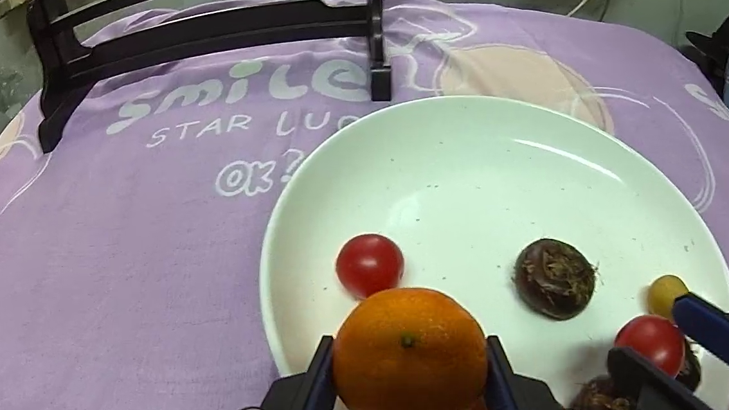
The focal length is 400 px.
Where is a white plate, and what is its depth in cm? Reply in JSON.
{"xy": [472, 144], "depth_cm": 25.1}
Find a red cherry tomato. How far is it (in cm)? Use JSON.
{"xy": [652, 343], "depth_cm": 12.1}
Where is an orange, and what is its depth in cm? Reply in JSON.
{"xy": [411, 360], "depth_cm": 9.5}
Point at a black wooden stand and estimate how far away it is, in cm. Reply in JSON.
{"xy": [202, 23], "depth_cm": 29.0}
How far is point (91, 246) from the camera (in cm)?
19.5
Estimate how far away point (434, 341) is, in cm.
9.7
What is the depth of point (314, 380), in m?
0.094
